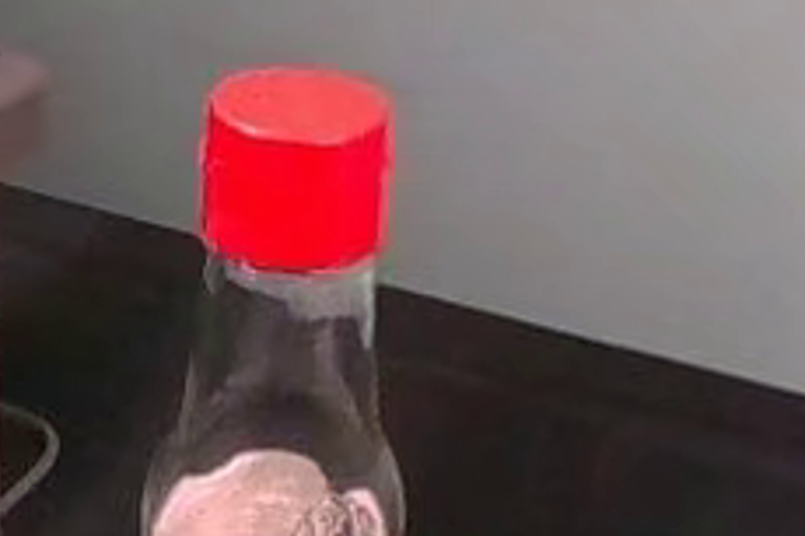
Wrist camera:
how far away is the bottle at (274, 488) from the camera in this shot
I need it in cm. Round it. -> That's 22 cm.
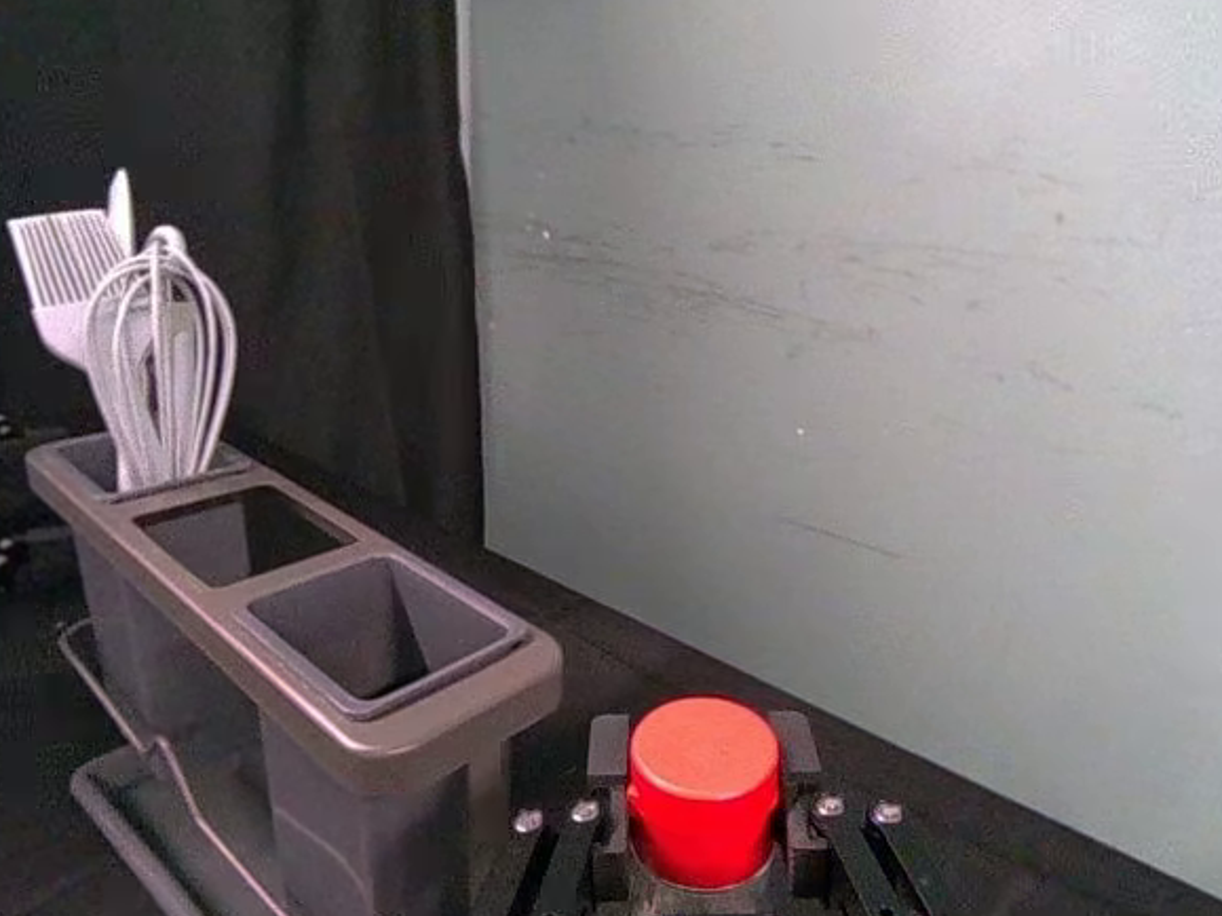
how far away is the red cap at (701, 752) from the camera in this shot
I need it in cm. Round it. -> That's 14 cm.
